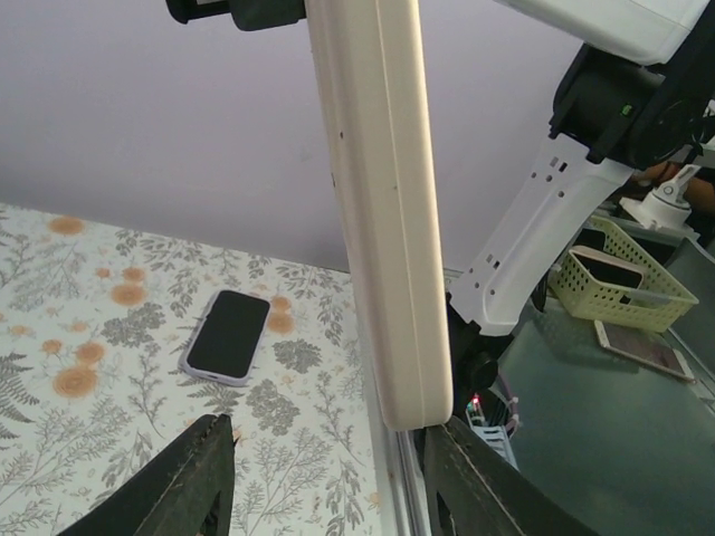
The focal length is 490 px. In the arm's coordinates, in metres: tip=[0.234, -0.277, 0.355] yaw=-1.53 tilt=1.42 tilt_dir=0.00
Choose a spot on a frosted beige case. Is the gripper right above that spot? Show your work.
Frosted beige case: pixel (364, 36)
Going straight down, the gripper lands at: (331, 441)
Gap right in the image ≈ -0.013 m (measured parallel to the ground, though from here the point appears right of the landing spot)
Gap up in the image ≈ 0.006 m
Image right, in the arm's axes = (cos(yaw), sin(yaw)) = (cos(-1.53), sin(-1.53)) = (0.041, -0.999)
Image up, in the arm's axes = (-sin(yaw), cos(yaw)) = (0.999, 0.041)
Move = gap right × image right + gap up × image up = -0.013 × (0.041, -0.999) + 0.006 × (0.999, 0.041) = (0.005, 0.013) m
New position = tip + move = (0.234, -0.277) + (0.005, 0.013) = (0.239, -0.264) m
Distance to move = √(0.005² + 0.013²) = 0.014 m
Lined up (within 0.02 m)? 0.014 < 0.02, so yes
